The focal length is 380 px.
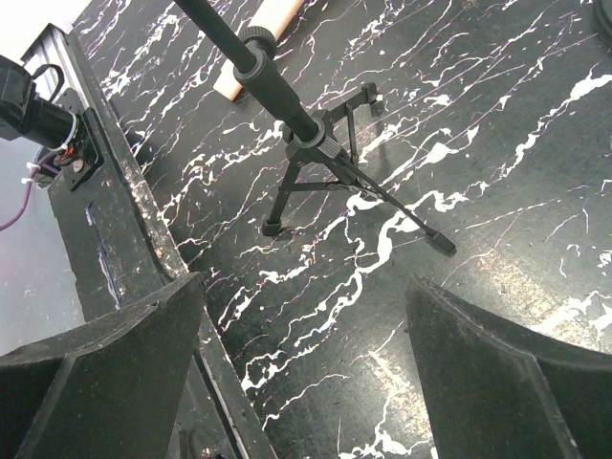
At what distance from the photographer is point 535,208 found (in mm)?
259

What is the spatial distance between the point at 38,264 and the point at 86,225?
10.6 centimetres

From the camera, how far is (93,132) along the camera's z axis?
0.548m

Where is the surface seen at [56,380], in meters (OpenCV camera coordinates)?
(-0.043, 0.025, 0.063)

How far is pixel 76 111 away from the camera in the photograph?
576 mm

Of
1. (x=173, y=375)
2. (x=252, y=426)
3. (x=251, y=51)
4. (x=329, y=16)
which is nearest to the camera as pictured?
(x=173, y=375)

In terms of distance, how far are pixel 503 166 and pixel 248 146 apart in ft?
0.804

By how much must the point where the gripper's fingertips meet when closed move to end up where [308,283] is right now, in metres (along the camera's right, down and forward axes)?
(0.003, 0.023, 0.175)

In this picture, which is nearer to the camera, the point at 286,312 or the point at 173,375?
the point at 173,375

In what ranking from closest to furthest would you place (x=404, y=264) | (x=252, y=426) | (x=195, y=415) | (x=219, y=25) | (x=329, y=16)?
1. (x=219, y=25)
2. (x=404, y=264)
3. (x=252, y=426)
4. (x=195, y=415)
5. (x=329, y=16)

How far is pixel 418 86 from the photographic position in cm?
32.5

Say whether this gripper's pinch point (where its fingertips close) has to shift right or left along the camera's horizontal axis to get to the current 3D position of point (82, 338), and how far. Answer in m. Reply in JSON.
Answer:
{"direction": "left", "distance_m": 0.048}

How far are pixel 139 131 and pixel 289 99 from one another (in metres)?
0.365

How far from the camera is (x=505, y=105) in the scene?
287 millimetres

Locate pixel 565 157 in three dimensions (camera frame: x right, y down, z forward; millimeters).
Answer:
(181, -53, 259)

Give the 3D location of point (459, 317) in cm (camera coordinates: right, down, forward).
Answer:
(4.0, 2.2, 9.8)

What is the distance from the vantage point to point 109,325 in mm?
92

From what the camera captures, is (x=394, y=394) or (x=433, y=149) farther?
(x=433, y=149)

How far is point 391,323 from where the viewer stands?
284 millimetres

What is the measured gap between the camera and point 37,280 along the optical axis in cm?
51.4

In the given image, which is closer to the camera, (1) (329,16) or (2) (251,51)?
(2) (251,51)

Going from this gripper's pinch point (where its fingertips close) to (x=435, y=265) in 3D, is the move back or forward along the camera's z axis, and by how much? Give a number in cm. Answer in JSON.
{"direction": "forward", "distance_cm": 13.1}

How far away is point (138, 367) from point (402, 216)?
0.244 metres

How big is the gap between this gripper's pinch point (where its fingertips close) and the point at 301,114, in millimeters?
115

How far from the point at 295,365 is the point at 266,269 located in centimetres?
9.0

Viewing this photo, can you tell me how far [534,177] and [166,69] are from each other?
46.3 centimetres

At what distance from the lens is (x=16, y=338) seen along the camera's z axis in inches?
19.80
